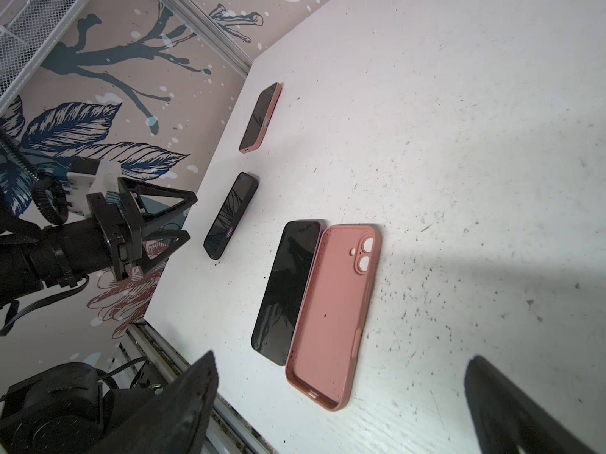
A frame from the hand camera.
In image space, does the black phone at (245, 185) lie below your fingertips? No.
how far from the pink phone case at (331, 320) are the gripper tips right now 154 mm.
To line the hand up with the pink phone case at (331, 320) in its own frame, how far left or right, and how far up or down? Left by 7 mm, down by 100 mm.
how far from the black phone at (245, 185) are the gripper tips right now 409 mm.
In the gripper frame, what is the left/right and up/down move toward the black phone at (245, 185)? Left by 164 mm, down by 59 mm.
